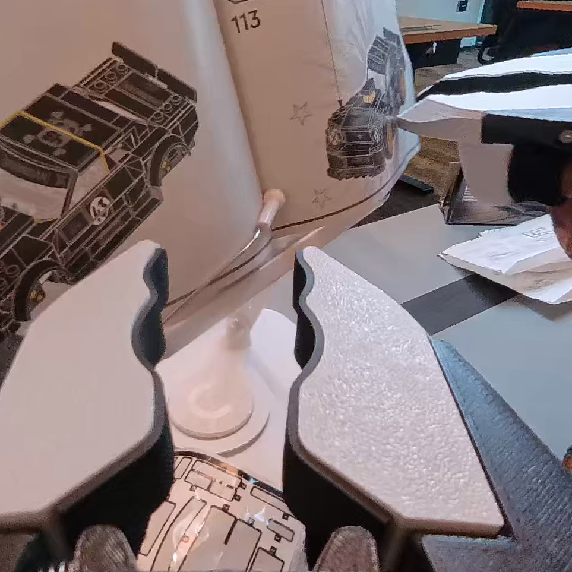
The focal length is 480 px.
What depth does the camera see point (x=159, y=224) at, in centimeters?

~16.6 centimeters.

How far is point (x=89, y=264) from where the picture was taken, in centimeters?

~14.9 centimeters.

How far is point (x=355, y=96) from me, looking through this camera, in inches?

~8.2 inches.

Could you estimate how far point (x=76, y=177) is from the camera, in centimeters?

~14.2 centimeters.

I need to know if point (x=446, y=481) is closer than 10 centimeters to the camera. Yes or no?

Yes.

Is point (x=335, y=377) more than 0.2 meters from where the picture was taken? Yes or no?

No.

